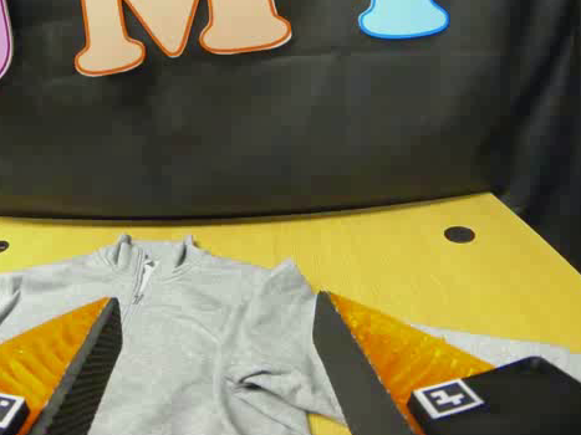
Compute the depth of point <520, 288> in camera coordinates. Reply in plain English. The camera is 54.5 centimetres from point <520, 288>.
Find the distance between point <189, 418> and the camera. Reply in plain English. Looks like 34.4 centimetres.
How much distance separates the camera from point <380, 394>? Reply in plain English. Around 9.8 centimetres.
ok so point <441, 37> and the sweatshirt @ <199, 374>, which one is further away from the camera in this shot
Reply in plain English. My answer is point <441, 37>.
Can you tell how far point <300, 296> is from the camera? Reply in plain English. Roughly 54.2 centimetres from the viewpoint.
How far from point <189, 418> is the sweatshirt @ <199, 374>? Reply in plain English. My estimate is 6.0 centimetres.
How far does point <40, 256> lie from the point of view of this shot? Reply in plain English. Point <40, 256> sits about 59.5 centimetres away.
Tell me the distance from the viewpoint to point <511, 297>. Reply in plain English. It's roughly 53.2 centimetres from the lens.
